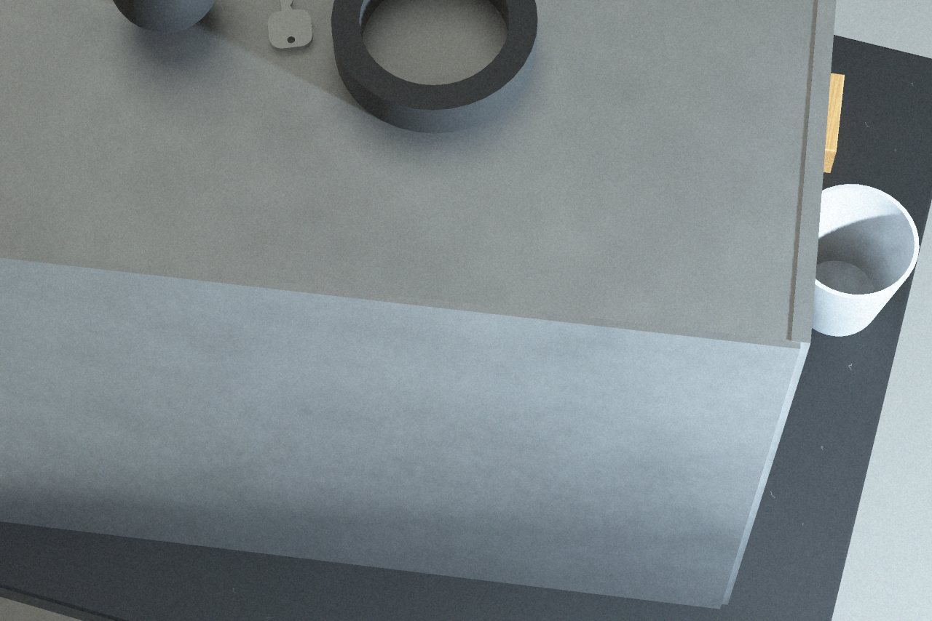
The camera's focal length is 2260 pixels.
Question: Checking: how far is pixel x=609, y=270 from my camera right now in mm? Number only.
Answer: 1110

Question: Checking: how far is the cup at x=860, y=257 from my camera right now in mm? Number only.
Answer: 1572

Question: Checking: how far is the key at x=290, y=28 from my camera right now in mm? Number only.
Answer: 1165

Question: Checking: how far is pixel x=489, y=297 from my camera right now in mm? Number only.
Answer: 1105

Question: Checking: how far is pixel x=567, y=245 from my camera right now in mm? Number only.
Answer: 1116

